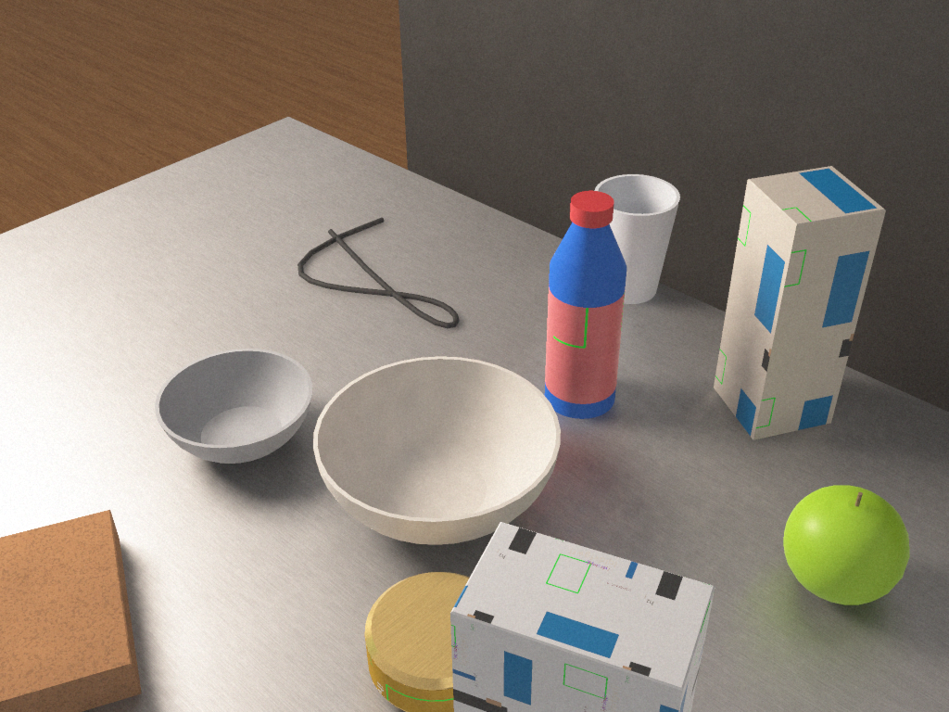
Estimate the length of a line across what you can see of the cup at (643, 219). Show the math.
Actual size ≈ 9.6 cm
Opposite edges: (632, 174), (659, 279)
Size in the image = √((659 - 632)² + (279 - 174)²) = 108 px
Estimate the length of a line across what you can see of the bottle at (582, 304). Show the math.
Actual size ≈ 5.5 cm
Opposite edges: (547, 302), (623, 307)
Size in the image = √((623 - 547)² + (307 - 302)²) = 76 px
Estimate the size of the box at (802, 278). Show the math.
Actual size ≈ 19.9 cm
Opposite edges: (777, 434), (821, 168)
Size in the image = √((821 - 777)² + (434 - 168)²) = 270 px
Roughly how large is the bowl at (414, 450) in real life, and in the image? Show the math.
Actual size ≈ 16.6 cm
Opposite edges: (314, 450), (558, 450)
Size in the image = 558 - 314 = 244 px
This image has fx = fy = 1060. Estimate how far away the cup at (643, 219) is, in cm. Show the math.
Depth = focal length · actual size / size in the image = 1060 · 9.6 / 108 = 94.2 cm
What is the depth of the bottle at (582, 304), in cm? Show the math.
Depth = focal length · actual size / size in the image = 1060 · 5.5 / 76 = 76.7 cm
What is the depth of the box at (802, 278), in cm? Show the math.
Depth = focal length · actual size / size in the image = 1060 · 19.9 / 270 = 78.1 cm
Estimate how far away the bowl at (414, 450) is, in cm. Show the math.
Depth = focal length · actual size / size in the image = 1060 · 16.6 / 244 = 72.1 cm
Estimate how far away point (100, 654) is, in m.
0.612
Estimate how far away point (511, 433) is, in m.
0.773
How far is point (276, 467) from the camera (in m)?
0.778
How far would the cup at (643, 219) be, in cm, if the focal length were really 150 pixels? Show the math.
Depth = focal length · actual size / size in the image = 150 · 9.6 / 108 = 13.3 cm
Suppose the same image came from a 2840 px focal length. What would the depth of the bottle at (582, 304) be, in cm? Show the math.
Depth = focal length · actual size / size in the image = 2840 · 5.5 / 76 = 205.5 cm
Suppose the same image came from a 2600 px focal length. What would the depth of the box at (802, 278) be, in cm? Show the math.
Depth = focal length · actual size / size in the image = 2600 · 19.9 / 270 = 191.6 cm
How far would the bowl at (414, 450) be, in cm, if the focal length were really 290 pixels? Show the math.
Depth = focal length · actual size / size in the image = 290 · 16.6 / 244 = 19.7 cm
